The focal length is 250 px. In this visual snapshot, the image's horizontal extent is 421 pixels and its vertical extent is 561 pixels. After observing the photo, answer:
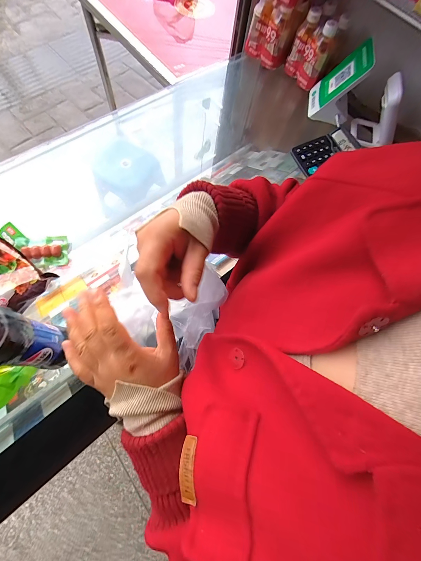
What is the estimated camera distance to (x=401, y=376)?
0.154 metres

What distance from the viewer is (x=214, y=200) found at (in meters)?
0.263

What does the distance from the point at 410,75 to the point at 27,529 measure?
1955 mm

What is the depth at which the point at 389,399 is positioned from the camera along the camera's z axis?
152mm

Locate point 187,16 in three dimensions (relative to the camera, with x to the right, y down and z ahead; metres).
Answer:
(-0.097, -1.135, 1.057)

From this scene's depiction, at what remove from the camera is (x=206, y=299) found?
1.084 feet

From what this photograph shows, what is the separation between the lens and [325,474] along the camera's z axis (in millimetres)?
146

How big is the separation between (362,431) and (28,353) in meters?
0.352

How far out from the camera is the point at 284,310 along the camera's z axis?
0.762 ft

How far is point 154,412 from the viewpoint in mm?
239

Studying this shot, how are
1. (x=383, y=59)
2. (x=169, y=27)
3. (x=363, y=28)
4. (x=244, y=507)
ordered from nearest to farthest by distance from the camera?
(x=244, y=507)
(x=383, y=59)
(x=363, y=28)
(x=169, y=27)

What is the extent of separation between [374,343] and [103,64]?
1.771 metres

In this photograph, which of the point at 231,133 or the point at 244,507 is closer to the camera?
the point at 244,507

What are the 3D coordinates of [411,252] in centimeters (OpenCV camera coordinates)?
(14.3, -2.0, 17.5)

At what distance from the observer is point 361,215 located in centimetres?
20.5

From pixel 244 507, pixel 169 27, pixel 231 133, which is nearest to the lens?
pixel 244 507

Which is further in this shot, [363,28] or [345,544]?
[363,28]

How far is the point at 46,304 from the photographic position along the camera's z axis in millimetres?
674

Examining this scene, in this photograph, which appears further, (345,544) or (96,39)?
(96,39)

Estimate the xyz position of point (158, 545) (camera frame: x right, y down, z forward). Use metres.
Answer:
(-0.049, 0.245, 0.228)

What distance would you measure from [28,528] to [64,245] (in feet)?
4.295

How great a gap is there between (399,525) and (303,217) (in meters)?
0.234

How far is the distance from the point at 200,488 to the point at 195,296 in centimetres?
14.2
